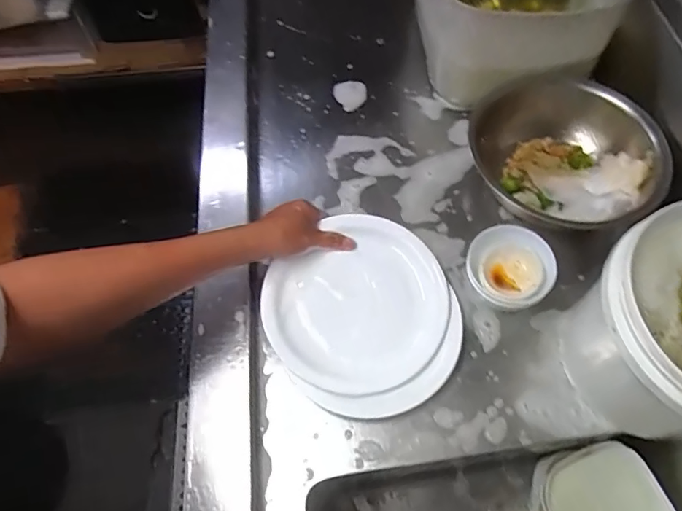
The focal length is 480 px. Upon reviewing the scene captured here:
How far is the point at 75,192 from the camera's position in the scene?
1807 mm

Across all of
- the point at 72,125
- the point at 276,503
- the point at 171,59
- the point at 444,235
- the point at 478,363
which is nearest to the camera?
the point at 276,503

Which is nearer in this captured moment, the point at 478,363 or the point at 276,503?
the point at 276,503

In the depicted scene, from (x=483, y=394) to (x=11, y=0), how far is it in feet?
4.859

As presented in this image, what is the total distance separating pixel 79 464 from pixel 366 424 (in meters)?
1.122

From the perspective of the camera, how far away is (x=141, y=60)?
142.7cm

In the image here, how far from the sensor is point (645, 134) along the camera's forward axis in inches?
24.39

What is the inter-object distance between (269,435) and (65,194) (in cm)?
158.3

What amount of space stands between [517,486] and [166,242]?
2.190 ft

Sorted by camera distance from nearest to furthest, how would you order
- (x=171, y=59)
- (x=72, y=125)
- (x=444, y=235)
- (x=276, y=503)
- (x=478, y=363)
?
1. (x=276, y=503)
2. (x=478, y=363)
3. (x=444, y=235)
4. (x=171, y=59)
5. (x=72, y=125)

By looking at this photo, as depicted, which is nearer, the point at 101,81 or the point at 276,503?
the point at 276,503

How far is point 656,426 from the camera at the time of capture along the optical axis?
511mm

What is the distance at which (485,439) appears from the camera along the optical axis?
550mm

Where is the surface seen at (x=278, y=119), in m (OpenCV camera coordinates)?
(-0.101, -0.223, 0.795)

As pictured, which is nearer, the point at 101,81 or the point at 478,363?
the point at 478,363

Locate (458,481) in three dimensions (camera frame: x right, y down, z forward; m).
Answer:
(0.201, 0.383, 0.812)

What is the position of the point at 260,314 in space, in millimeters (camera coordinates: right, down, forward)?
(-100, 75, 627)

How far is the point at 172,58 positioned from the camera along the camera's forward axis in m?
1.443

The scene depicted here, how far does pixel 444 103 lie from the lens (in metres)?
0.784

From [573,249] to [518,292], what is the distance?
0.139 m

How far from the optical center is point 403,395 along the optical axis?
22.27 inches

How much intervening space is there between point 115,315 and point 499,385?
0.431 meters

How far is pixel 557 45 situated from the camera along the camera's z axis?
665 millimetres
